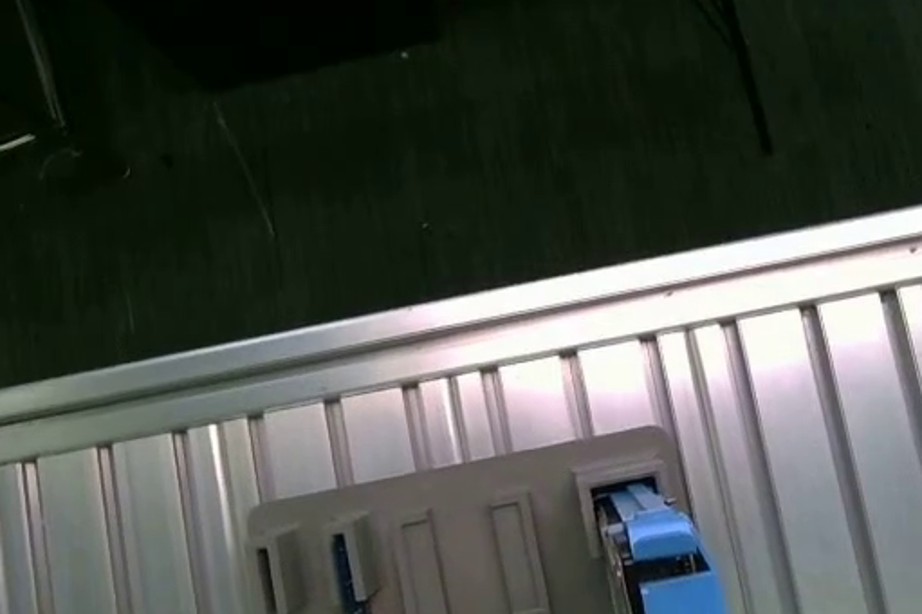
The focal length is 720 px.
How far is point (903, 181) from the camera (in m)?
1.120
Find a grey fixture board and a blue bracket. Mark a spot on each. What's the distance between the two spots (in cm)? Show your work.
Grey fixture board: at (482, 578), depth ≈ 32.7 cm
Blue bracket: at (682, 605), depth ≈ 18.4 cm
Offset in the image plane ≈ 7.6 cm
Depth offset = 32.7 - 18.4 = 14.3 cm
Total distance = sqrt(offset in the image plane^2 + depth offset^2) = sqrt(7.6^2 + 14.3^2) = 16.2 cm
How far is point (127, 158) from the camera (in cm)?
117.6
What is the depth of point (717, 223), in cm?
112.7
